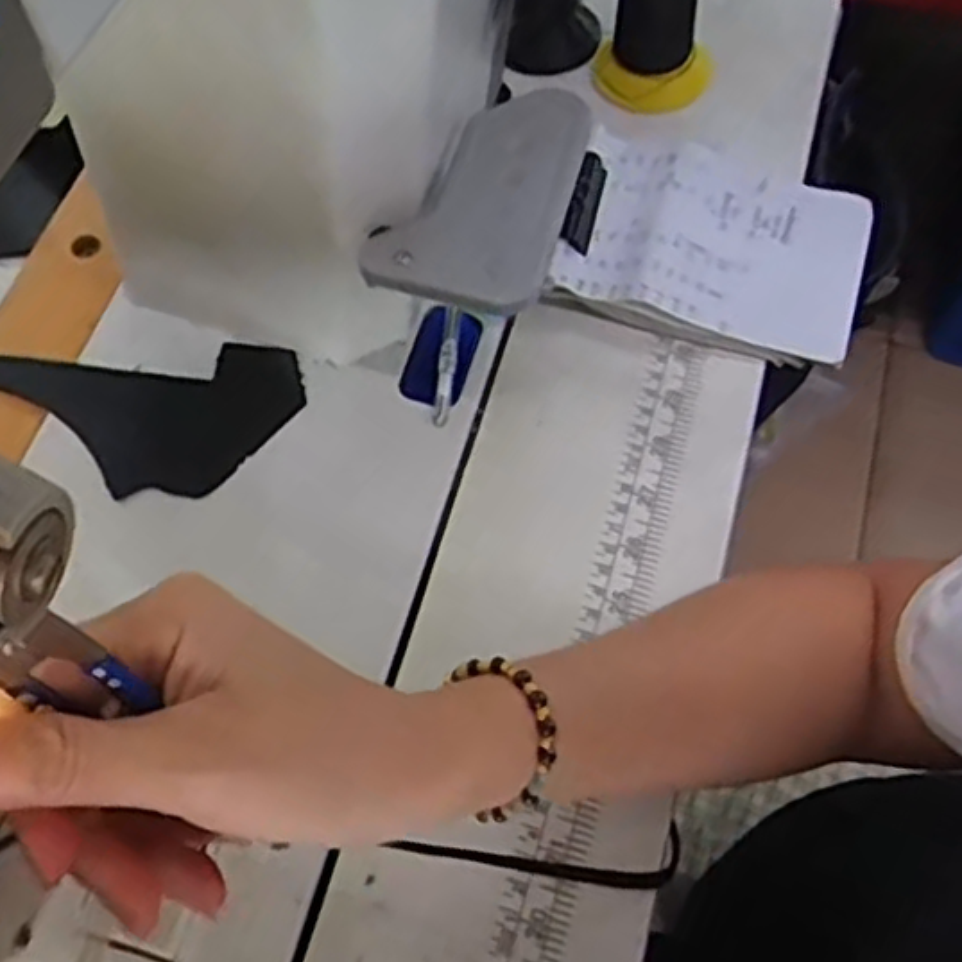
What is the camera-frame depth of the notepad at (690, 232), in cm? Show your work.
Opposite edges: (556, 250), (852, 332)
Actual span parallel to the image plane ≈ 14.8 cm
Span in pixels = sqrt((852 - 556)^2 + (332 - 250)^2) = 307 px
Focal length ≈ 1050 px
Distance = focal length * actual span / span in pixels = 1050 * 14.8 / 307 = 50.6 cm
